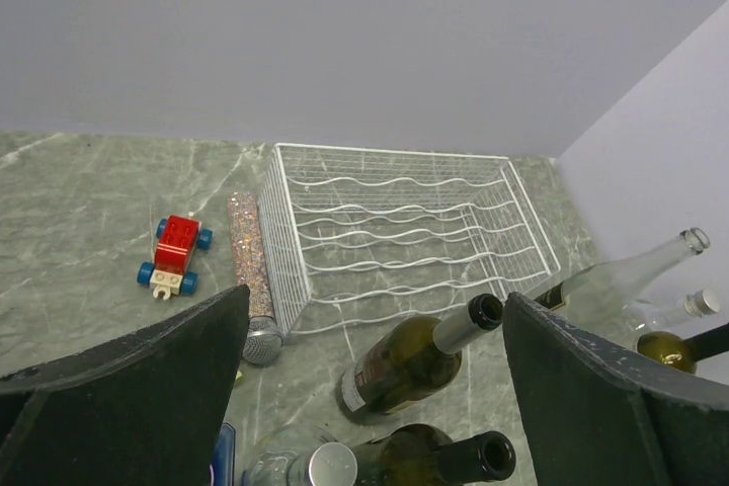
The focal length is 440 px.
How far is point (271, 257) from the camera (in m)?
0.551
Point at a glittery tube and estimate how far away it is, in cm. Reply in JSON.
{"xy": [249, 258], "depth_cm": 55.0}
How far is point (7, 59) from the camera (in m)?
0.478
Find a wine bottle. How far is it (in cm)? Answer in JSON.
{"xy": [675, 351], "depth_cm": 52.6}
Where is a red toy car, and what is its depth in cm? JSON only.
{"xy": [165, 275], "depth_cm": 50.8}
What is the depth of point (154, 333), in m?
0.098
